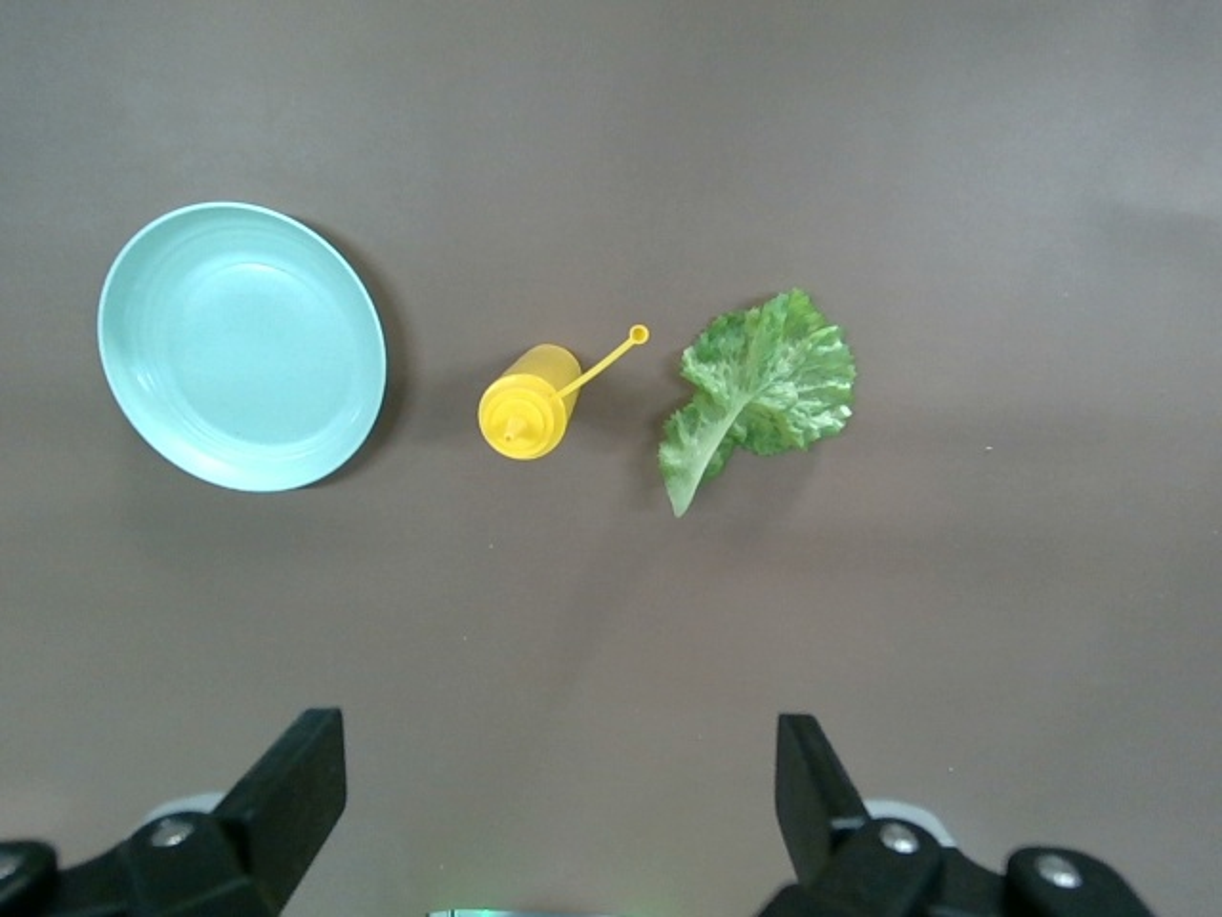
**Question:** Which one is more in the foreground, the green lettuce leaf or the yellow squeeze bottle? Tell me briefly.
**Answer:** The yellow squeeze bottle is closest.

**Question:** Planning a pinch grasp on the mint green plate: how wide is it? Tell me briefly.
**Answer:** Roughly 0.199 m.

